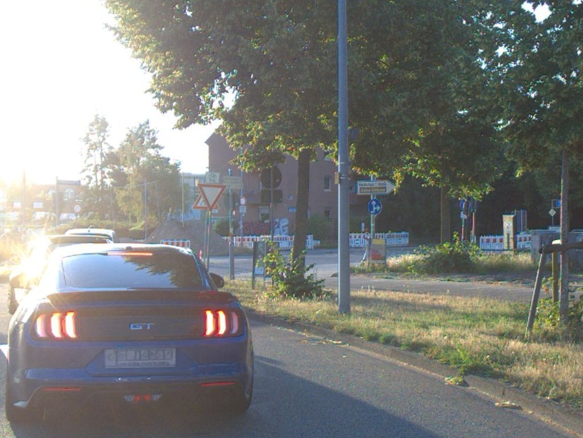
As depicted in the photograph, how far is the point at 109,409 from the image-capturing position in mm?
6826

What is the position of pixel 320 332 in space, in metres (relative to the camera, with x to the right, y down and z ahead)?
(0.44, 1.63, 13.96)

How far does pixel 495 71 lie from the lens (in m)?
13.1

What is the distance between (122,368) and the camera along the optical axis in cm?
658

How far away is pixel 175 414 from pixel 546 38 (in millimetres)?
7400

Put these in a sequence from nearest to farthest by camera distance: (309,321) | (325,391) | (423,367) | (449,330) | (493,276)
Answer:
(325,391), (423,367), (449,330), (309,321), (493,276)

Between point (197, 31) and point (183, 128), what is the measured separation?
3138mm

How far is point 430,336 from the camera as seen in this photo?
12.0 meters

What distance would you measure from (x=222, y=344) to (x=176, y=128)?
15.7 meters

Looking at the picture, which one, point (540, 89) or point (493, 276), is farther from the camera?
point (493, 276)

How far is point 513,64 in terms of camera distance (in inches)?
519

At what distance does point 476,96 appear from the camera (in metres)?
12.5

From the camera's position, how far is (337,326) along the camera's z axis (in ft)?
44.3

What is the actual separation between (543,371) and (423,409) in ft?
5.64

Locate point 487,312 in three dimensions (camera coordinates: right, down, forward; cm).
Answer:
(313, 142, 1463)

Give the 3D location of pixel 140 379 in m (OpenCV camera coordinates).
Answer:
(-1.04, 1.06, 6.48)

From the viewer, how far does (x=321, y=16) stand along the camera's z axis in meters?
17.8

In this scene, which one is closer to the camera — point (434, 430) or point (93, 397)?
point (93, 397)

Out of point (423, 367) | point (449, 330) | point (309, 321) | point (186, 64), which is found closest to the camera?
point (423, 367)

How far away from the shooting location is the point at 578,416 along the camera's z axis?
23.8ft

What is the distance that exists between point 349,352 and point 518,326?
2714mm

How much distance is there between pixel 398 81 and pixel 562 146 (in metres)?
7.45

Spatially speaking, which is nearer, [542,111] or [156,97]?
[542,111]
